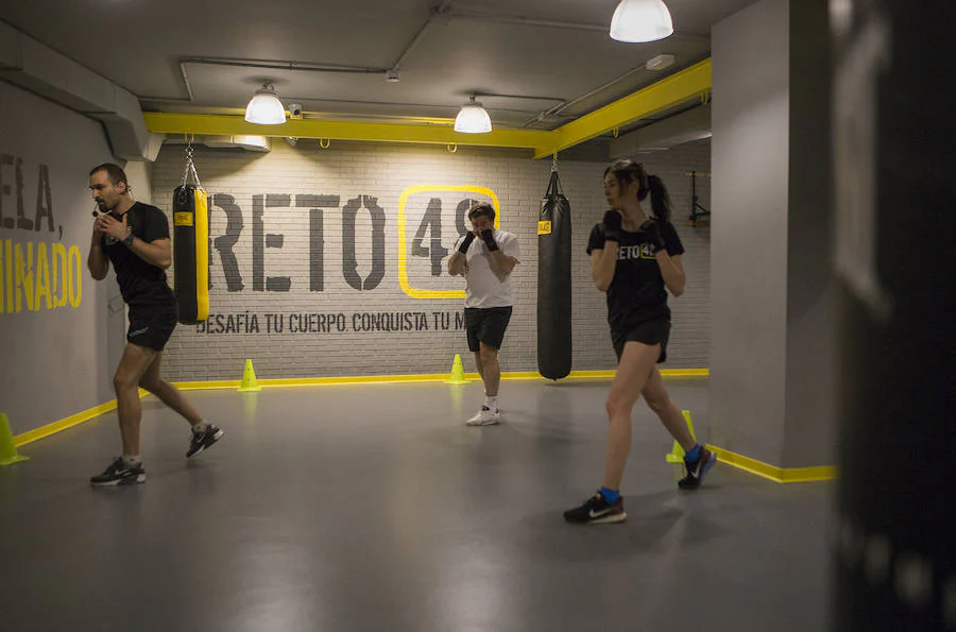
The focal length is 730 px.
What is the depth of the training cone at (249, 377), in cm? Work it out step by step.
Edges: (250, 359), (242, 391)
True size ≈ 38.8 cm
Apparent size = √((250 - 242)² + (391 - 359)²) = 33 px
Distance from the camera = focal length × true size / apparent size = 730 × 38.8 / 33 = 858.3 cm
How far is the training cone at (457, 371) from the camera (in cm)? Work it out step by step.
Edges: (459, 354), (449, 384)
True size ≈ 39.0 cm
Apparent size = √((459 - 449)² + (384 - 354)²) = 32 px
Distance from the camera = focal length × true size / apparent size = 730 × 39.0 / 32 = 889.7 cm
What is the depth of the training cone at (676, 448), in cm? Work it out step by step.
Edges: (689, 411), (671, 464)
True size ≈ 36.9 cm
Apparent size = √((689 - 671)² + (464 - 411)²) = 56 px
Distance from the camera = focal length × true size / apparent size = 730 × 36.9 / 56 = 481.0 cm
